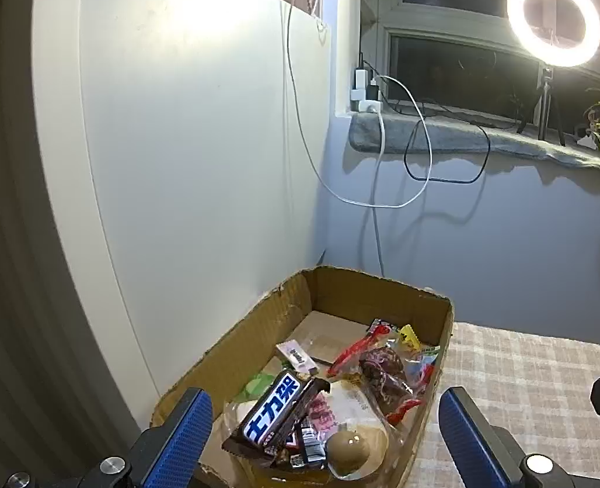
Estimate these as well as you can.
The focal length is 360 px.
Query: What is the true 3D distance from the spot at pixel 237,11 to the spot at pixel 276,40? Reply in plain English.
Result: Estimated: 11.5 centimeters.
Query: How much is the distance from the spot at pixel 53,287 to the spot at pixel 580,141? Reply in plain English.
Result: Estimated: 152.1 centimeters.
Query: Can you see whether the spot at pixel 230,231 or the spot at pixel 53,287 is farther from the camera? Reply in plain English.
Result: That's the spot at pixel 230,231.
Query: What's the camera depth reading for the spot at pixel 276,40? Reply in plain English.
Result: Estimated at 42.9 centimeters.
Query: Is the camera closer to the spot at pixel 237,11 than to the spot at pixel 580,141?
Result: yes
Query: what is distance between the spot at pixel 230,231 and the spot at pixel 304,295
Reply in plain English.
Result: Around 11.0 centimeters.
